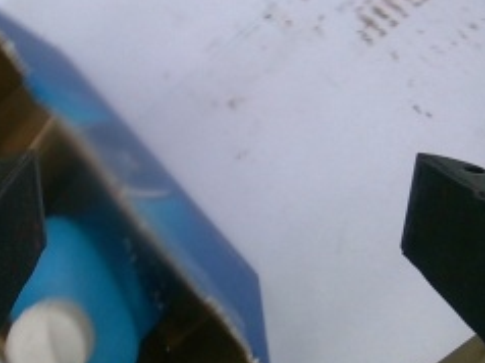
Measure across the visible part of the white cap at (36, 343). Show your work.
Physical span ~ 3.2 cm
Opposite edges: (7, 343), (92, 343)
Span in the image = 92 - 7 = 85 px
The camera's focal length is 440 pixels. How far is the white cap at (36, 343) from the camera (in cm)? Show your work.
Distance from the camera = focal length * physical span / span in the image = 440 * 3.2 / 85 = 16.6 cm
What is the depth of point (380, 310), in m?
0.346
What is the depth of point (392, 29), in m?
0.346
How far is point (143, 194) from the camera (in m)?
0.227
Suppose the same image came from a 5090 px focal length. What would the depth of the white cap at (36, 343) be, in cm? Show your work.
Distance from the camera = focal length * physical span / span in the image = 5090 * 3.2 / 85 = 191.6 cm
